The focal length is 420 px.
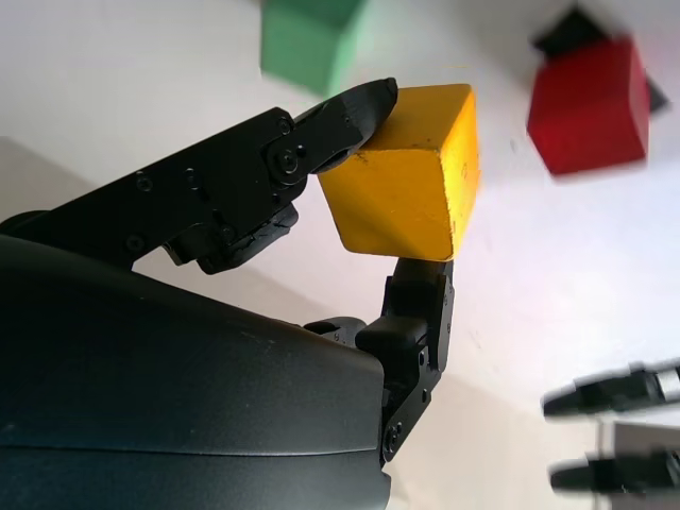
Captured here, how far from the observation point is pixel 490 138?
0.960ft

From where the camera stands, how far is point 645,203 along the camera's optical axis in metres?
0.296

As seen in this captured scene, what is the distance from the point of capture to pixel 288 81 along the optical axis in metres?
0.245

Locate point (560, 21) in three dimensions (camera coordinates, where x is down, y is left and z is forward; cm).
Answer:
(-12.1, -10.9, 21.3)

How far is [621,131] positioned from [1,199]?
0.678 meters

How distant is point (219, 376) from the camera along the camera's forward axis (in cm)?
6.2

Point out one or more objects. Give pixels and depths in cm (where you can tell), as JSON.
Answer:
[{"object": "yellow block", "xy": [409, 175]}, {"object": "red block", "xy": [592, 103], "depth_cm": 19.5}, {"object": "green block", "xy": [313, 43], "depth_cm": 21.8}]

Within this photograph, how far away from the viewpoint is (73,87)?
1.352 feet

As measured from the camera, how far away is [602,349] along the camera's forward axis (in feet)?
1.678

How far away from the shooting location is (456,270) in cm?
46.2

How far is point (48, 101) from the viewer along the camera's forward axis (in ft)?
1.484

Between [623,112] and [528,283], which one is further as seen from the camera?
[528,283]

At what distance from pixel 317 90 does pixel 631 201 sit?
9.27 inches

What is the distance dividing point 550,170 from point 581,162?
0.055 ft

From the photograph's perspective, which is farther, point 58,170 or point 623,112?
point 58,170

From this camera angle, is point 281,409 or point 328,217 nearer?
point 281,409

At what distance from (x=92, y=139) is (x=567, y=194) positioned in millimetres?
508

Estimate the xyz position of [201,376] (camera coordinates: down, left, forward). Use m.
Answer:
(0.017, 0.021, 0.060)
